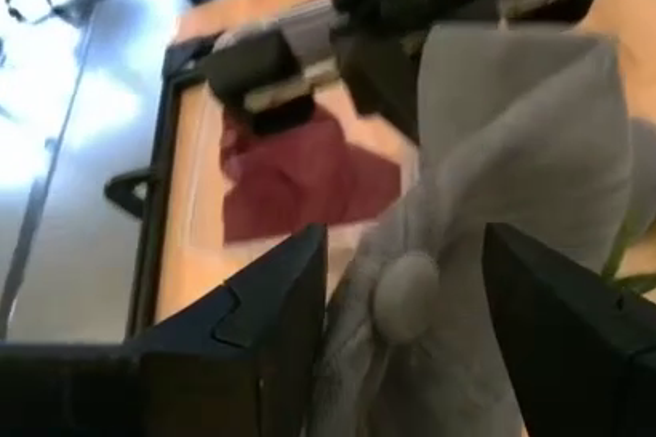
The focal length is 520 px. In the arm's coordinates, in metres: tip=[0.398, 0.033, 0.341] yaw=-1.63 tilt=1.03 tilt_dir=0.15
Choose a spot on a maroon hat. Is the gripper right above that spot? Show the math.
Maroon hat: at (300, 181)
Going straight down, the gripper lands at: (407, 247)
Gap right in the image ≈ -0.137 m
Gap up in the image ≈ 0.185 m
Image right, in the arm's axes = (cos(yaw), sin(yaw)) = (cos(-1.63), sin(-1.63)) = (-0.059, -0.998)
Image up, in the arm's axes = (-sin(yaw), cos(yaw)) = (0.998, -0.059)
Move = gap right × image right + gap up × image up = -0.137 × (-0.059, -0.998) + 0.185 × (0.998, -0.059) = (0.193, 0.126) m
Goal = tip + move = (0.398, 0.033) + (0.193, 0.126) = (0.591, 0.159) m
Distance to move = √(0.193² + 0.126²) = 0.230 m
Lined up (within 0.02 m)? 0.230 ≥ 0.02, so no
